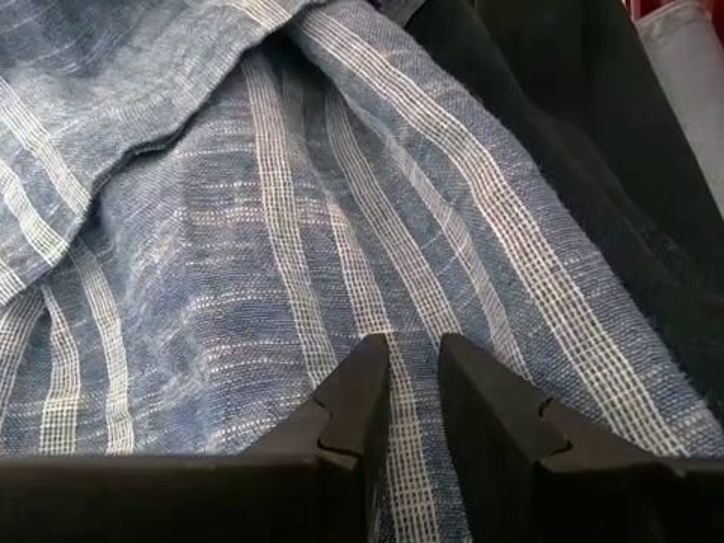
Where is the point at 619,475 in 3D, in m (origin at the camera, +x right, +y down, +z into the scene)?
(0.022, 0.018, 0.041)

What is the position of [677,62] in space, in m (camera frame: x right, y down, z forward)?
(0.135, -0.089, 0.204)

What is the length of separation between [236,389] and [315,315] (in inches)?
0.94

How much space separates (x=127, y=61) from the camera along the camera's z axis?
0.514 ft

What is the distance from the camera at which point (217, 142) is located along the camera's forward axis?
132 mm

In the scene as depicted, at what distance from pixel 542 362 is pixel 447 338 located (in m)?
0.019

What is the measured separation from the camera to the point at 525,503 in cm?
6.0

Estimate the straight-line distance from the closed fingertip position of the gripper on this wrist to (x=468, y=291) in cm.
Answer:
2.0

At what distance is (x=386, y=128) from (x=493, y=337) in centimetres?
6.2

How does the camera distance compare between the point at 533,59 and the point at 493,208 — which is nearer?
the point at 493,208

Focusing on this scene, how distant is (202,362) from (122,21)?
0.404ft

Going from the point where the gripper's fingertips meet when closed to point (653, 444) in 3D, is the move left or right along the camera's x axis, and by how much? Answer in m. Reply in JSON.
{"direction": "right", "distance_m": 0.039}

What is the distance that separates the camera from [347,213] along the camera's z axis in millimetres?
132

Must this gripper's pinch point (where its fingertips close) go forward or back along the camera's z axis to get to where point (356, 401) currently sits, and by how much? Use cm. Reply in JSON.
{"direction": "back", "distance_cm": 3.8}

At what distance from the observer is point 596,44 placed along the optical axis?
194mm

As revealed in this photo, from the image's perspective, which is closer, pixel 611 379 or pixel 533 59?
pixel 611 379

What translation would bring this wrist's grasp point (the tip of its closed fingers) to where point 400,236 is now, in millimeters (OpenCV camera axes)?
(-2, -28, 19)

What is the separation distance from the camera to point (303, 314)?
11.1 centimetres

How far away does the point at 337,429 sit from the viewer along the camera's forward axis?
0.208 ft

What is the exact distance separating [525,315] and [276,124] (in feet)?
0.277

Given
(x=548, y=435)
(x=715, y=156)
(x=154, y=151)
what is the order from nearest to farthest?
(x=548, y=435)
(x=154, y=151)
(x=715, y=156)

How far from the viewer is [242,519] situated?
0.112 ft

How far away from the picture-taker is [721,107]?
0.197m

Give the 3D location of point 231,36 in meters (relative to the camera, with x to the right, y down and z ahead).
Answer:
(-0.037, -0.067, 0.138)

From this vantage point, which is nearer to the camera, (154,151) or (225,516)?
(225,516)

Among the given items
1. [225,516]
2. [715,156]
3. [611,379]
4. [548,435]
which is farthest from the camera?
[715,156]
